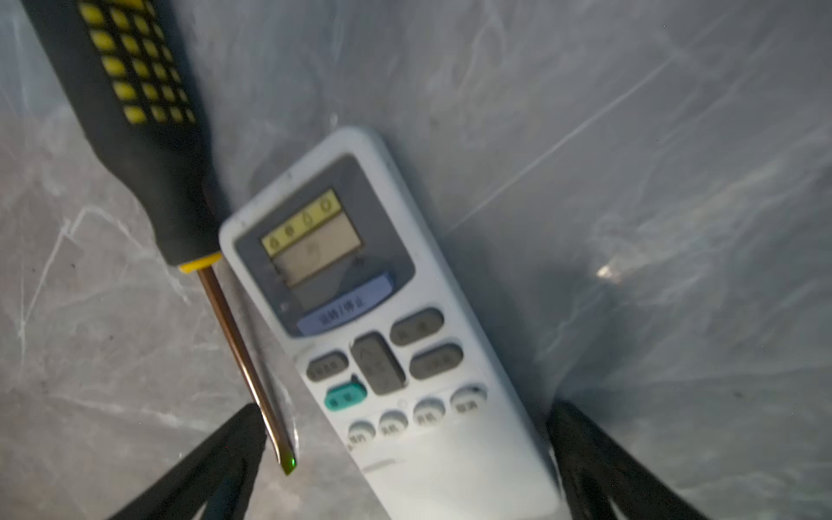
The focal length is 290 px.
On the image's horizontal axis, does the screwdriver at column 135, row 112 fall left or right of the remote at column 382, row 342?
Left.
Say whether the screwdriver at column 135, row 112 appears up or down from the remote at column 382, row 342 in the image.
Up.
